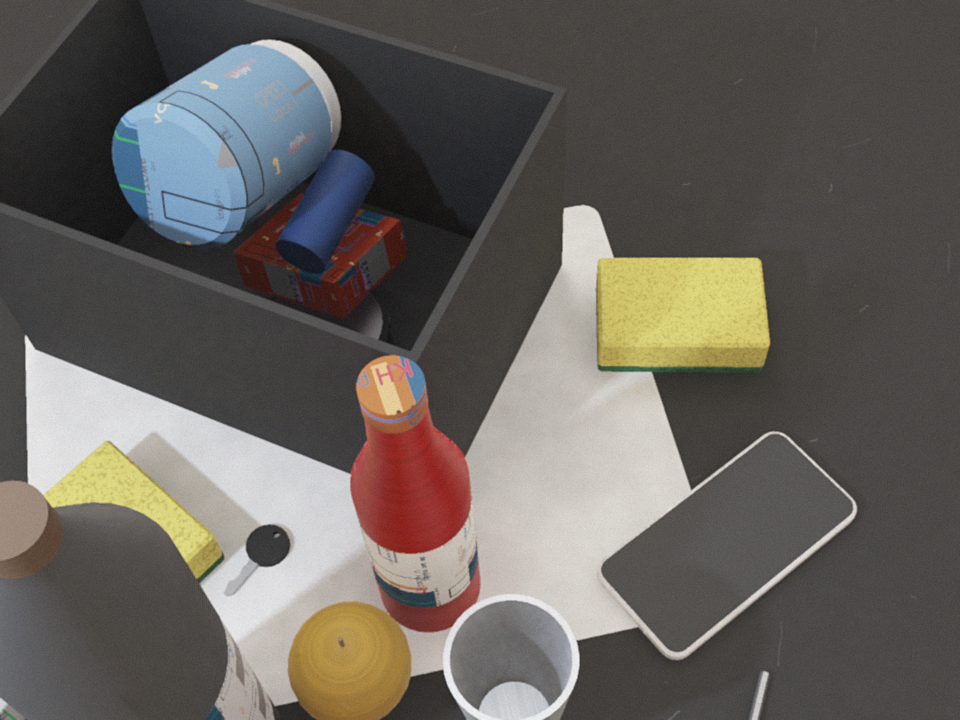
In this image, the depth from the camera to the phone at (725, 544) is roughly 74 centimetres.
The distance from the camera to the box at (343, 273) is 76 centimetres.
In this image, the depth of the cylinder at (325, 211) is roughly 75 centimetres.
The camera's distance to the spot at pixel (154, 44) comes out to 84 centimetres.
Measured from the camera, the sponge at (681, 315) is 79 centimetres away.
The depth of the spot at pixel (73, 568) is 45 centimetres.
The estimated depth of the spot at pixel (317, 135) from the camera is 75 centimetres.
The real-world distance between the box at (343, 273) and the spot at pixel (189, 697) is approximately 31 centimetres.
